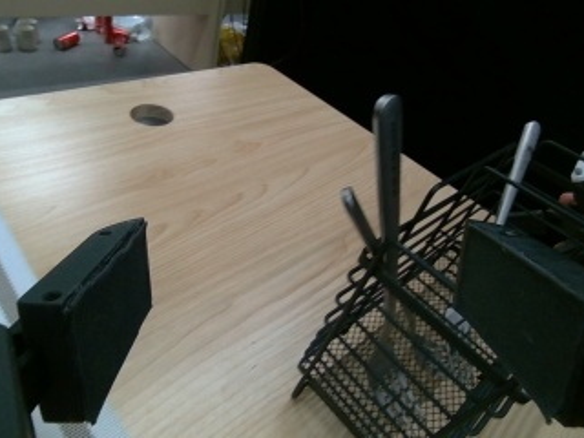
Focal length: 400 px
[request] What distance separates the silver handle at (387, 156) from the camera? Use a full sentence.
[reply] The z-distance from the camera to the silver handle at (387, 156) is 14.0 cm.
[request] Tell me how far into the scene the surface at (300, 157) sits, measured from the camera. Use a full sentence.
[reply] In this image, the depth of the surface at (300, 157) is roughly 45.4 cm.
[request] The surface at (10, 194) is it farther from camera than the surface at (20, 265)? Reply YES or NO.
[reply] YES
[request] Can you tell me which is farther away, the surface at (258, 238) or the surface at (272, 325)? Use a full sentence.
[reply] Given the surface at (258, 238) and the surface at (272, 325), the farther one from the lens is the surface at (258, 238).
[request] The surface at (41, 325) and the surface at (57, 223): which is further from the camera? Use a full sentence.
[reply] Of the surface at (41, 325) and the surface at (57, 223), the more remote from the camera is the surface at (57, 223).
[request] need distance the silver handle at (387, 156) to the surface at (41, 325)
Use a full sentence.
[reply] The actual distance between the silver handle at (387, 156) and the surface at (41, 325) is close to 11.5 cm.
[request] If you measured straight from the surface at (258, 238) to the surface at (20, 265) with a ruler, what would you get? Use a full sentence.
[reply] The direct distance between the surface at (258, 238) and the surface at (20, 265) works out to 18.0 cm.
